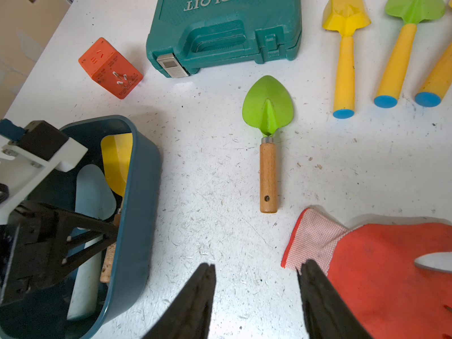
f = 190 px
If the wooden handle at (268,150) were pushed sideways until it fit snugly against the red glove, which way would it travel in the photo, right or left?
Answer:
right
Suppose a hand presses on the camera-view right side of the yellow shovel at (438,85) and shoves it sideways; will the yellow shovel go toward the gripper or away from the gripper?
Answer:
toward the gripper
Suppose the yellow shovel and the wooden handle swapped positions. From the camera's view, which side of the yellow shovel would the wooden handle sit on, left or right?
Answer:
right
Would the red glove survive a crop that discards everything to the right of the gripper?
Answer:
no
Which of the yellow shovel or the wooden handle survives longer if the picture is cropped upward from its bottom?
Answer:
the yellow shovel
